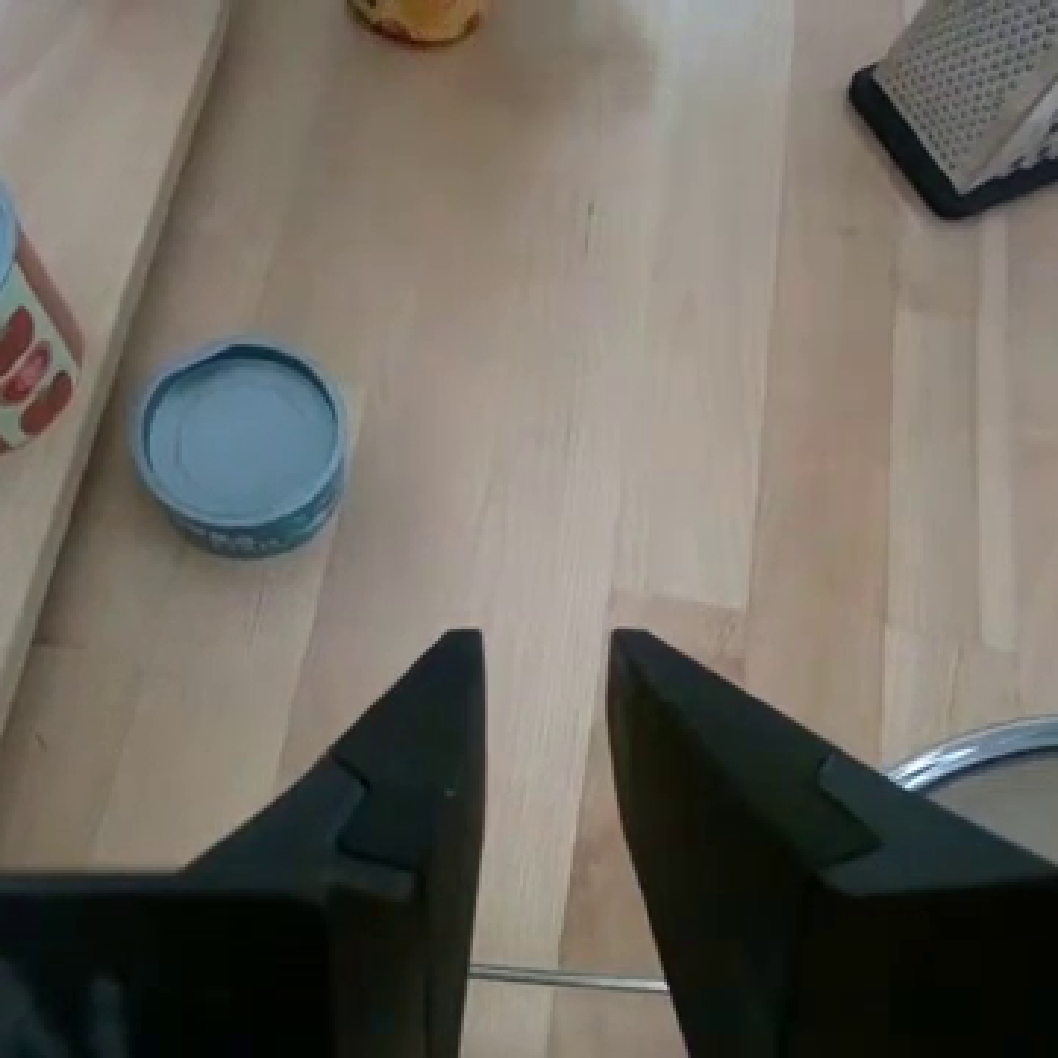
**I want a half-size crop that includes the box grater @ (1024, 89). Which half do I discard, left or right?**
left

**Compared with panning right, does panning the camera left carry more or less chance of the box grater blocking the middle of the view?**
less

